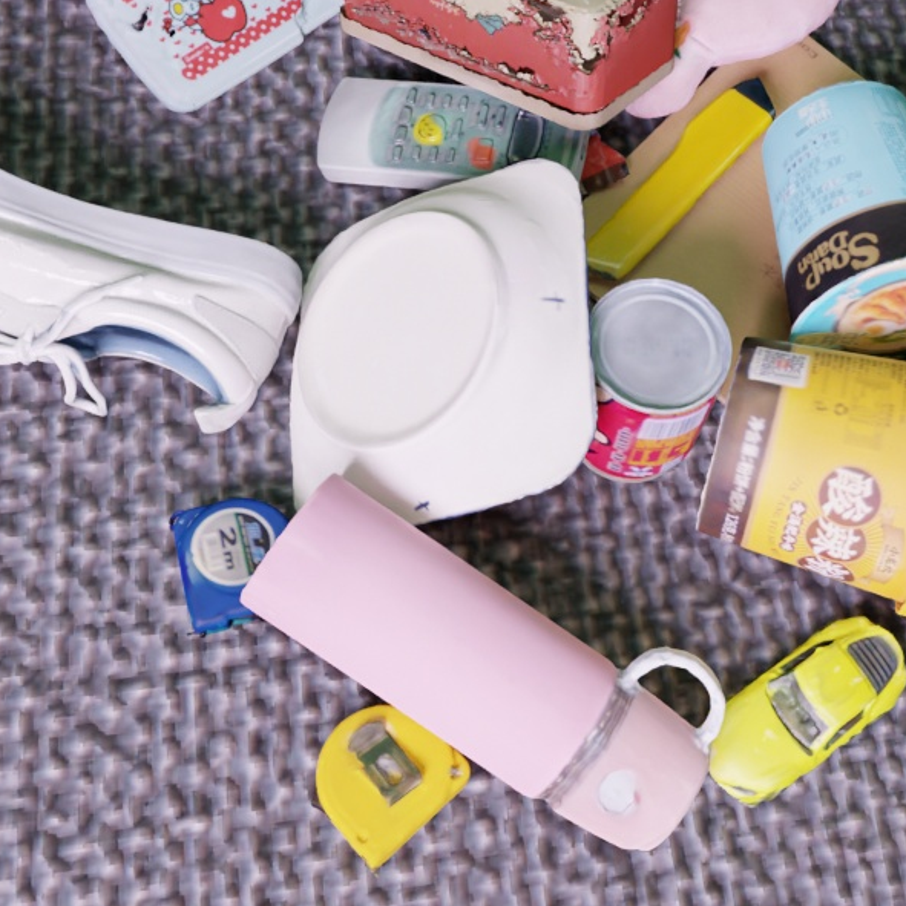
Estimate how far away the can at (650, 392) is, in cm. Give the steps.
Edges: (647, 278), (647, 481)
Actual span across the view ≈ 9.3 cm
Span in the image = 481 - 278 = 203 px
Focal length ≈ 1410 px
Distance = focal length · actual span / span in the image = 1410 · 9.3 / 203 = 64.6 cm
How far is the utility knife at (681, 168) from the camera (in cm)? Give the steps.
Edges: (763, 86), (590, 269)
Actual span across the view ≈ 13.0 cm
Span in the image = √((763 - 590)² + (269 - 86)²) = 252 px
Distance = focal length · actual span / span in the image = 1410 · 13.0 / 252 = 72.7 cm
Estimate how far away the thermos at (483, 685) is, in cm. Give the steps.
Edges: (265, 554), (706, 777)
Actual span across the view ≈ 20.4 cm
Span in the image = √((706 - 265)² + (777 - 554)²) = 494 px
Distance = focal length · actual span / span in the image = 1410 · 20.4 / 494 = 58.2 cm
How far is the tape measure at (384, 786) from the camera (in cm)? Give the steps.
Edges: (351, 847), (455, 749)
Actual span across the view ≈ 6.0 cm
Span in the image = √((455 - 351)² + (847 - 749)²) = 143 px
Distance = focal length · actual span / span in the image = 1410 · 6.0 / 143 = 59.2 cm
